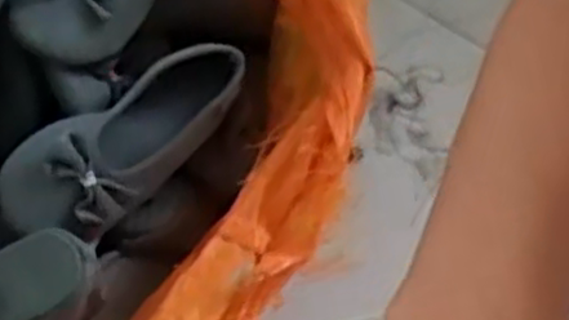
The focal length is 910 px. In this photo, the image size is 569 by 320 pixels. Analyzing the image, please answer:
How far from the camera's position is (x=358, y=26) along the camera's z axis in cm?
76.4

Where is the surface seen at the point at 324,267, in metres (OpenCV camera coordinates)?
(0.027, 0.075, 0.631)

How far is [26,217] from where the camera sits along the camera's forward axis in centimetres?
69.1

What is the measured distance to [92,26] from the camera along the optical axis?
0.762 m

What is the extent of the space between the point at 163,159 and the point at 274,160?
101 millimetres

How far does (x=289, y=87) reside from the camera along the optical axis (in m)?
0.855

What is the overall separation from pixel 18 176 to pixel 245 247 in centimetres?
18.3

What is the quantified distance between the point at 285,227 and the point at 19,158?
0.208 meters

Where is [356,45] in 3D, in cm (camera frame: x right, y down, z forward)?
(5.6, -9.1, 74.8)

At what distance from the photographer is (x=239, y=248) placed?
0.642 meters

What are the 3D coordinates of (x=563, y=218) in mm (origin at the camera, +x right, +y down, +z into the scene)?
(103, 23, 352)

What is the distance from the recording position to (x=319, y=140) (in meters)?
0.663

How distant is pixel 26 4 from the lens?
0.739 meters

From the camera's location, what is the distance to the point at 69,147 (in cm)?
67.3

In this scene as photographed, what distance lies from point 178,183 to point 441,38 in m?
0.497

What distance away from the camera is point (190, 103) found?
2.497ft
